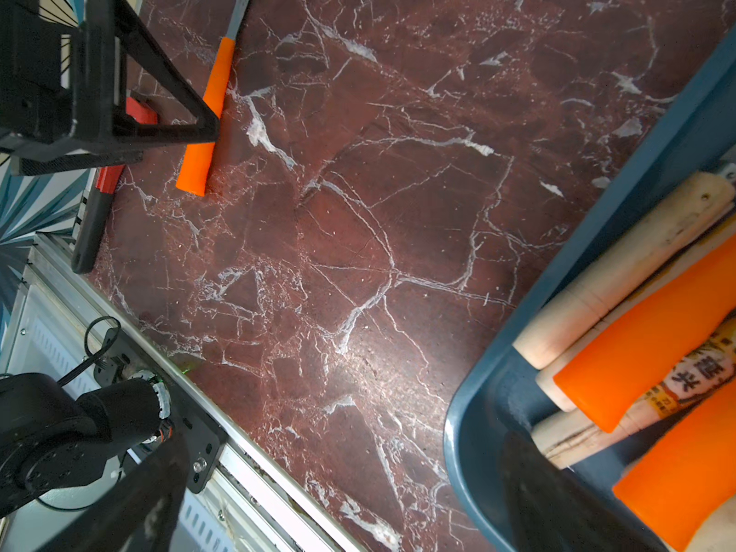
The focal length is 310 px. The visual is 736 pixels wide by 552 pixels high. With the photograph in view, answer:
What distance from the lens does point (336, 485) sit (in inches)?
10.54

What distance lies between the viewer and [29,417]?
0.207m

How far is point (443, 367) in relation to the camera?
23.9cm

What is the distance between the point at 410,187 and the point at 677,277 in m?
0.155

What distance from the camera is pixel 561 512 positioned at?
0.075 meters

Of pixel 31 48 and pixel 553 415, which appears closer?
pixel 31 48

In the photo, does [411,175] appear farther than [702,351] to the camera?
Yes

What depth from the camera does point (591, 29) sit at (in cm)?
20.6

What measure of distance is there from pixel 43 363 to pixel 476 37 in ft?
2.041

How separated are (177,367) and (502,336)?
12.96 inches

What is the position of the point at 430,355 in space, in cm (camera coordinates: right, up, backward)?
(4.6, -5.6, -24.1)

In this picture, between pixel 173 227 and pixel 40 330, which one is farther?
pixel 40 330

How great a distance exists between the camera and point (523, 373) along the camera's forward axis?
0.212 metres

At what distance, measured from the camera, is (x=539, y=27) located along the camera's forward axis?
0.704ft

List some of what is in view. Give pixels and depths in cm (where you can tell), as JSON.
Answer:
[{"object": "teal storage box", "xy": [625, 199]}, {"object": "orange handle", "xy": [198, 166], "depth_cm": 28.8}, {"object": "red-headed wrench", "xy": [107, 177], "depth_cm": 33.7}, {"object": "metal rail", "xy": [241, 458], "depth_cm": 29.9}]

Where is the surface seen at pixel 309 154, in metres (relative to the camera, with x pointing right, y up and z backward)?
(-0.053, 0.100, -0.269)

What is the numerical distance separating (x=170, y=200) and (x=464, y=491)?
0.359 m

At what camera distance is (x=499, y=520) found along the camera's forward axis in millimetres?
166
